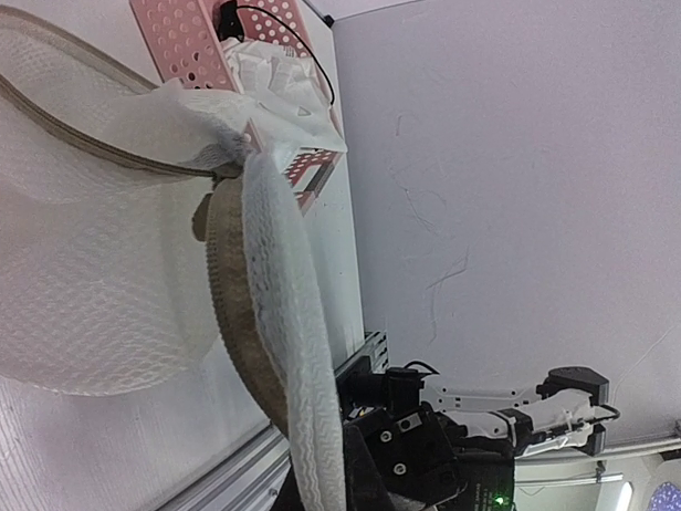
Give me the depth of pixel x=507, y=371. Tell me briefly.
The depth is 71.8 cm.
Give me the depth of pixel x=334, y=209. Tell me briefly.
The depth is 68.7 cm.
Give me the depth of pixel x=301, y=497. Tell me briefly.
The depth is 6.3 cm.
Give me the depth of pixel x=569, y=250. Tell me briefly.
The depth is 66.0 cm.
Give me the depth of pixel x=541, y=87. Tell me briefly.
The depth is 65.6 cm.
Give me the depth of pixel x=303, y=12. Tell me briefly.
The depth is 63.0 cm.
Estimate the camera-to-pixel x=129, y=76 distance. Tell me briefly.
Its depth is about 27.7 cm.
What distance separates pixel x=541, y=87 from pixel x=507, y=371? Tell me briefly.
About 59.7 cm.
